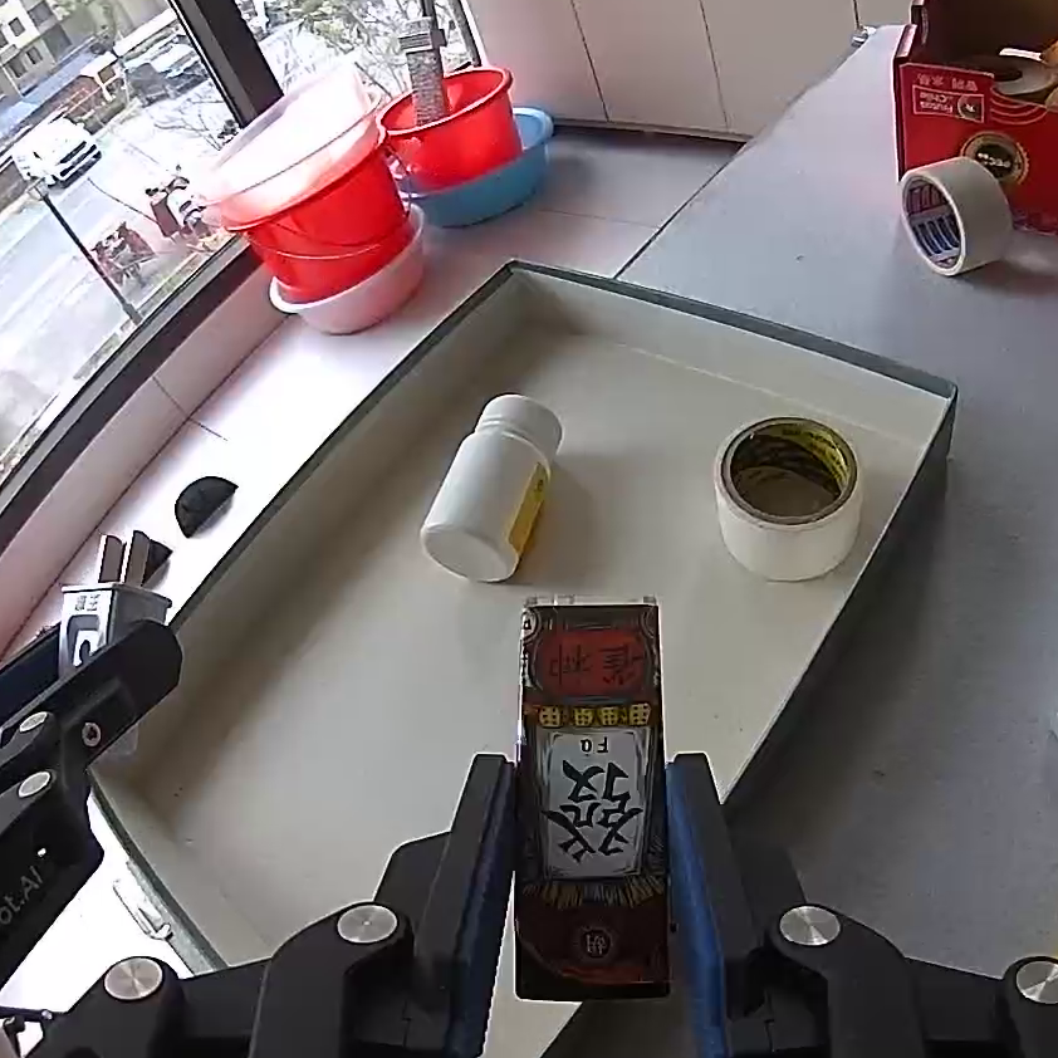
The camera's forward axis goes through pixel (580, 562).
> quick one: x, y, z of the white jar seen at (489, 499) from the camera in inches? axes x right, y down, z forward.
(-1.4, -1.1, 10.1)
